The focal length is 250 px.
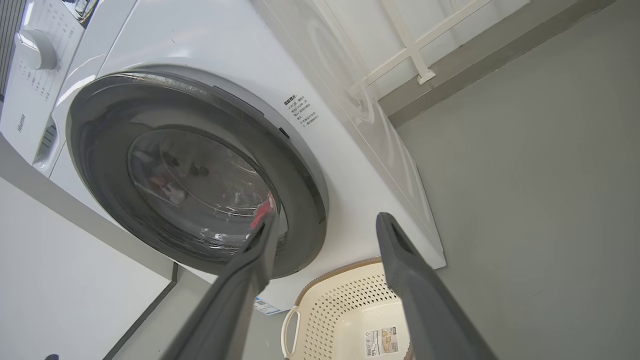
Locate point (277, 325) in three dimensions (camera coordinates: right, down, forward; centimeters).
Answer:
(-14.4, 42.1, 81.9)

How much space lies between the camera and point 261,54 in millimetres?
314

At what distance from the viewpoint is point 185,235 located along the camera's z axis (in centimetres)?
58.4

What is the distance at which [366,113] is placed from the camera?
0.546 m

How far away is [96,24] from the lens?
30.9 centimetres

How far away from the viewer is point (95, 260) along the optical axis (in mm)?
1446

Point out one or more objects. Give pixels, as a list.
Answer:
- control knob [37,50]

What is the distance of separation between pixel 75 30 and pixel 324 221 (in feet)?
1.489

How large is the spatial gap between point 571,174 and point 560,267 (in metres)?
0.234

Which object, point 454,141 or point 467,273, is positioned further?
point 454,141

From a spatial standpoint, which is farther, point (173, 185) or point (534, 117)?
point (534, 117)

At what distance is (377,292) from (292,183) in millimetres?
379

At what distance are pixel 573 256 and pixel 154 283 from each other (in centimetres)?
201.2

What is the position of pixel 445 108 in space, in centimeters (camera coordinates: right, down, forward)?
(53.5, -39.4, 103.2)

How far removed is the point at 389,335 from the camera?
1.801 feet

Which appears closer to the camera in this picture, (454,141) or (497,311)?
(497,311)

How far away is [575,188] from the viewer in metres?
0.492

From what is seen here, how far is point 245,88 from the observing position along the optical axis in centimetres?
34.6
